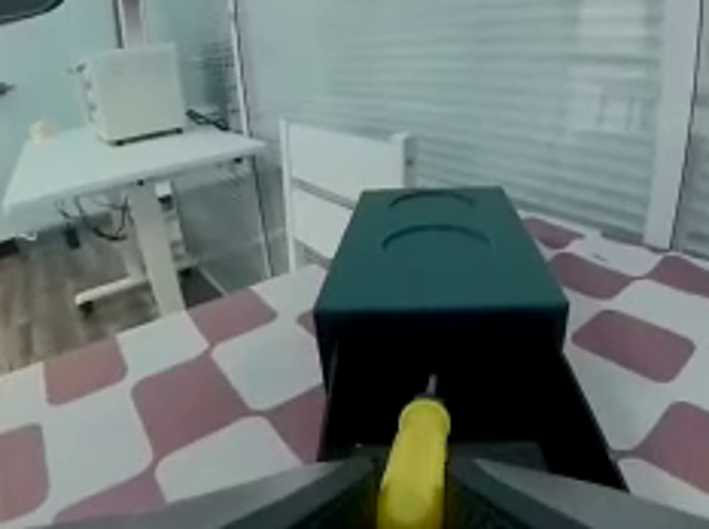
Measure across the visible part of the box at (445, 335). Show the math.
Real size ≈ 14.6 cm
Edge pixels: (314, 335), (564, 335)
Apparent size = 564 - 314 = 250 px
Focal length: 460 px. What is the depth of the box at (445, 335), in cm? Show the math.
Distance from the camera = focal length * real size / apparent size = 460 * 14.6 / 250 = 26.9 cm
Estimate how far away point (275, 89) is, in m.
1.03
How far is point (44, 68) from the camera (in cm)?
220.3
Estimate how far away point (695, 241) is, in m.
0.46
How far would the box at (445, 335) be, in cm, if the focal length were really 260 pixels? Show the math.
Distance from the camera = focal length * real size / apparent size = 260 * 14.6 / 250 = 15.2 cm
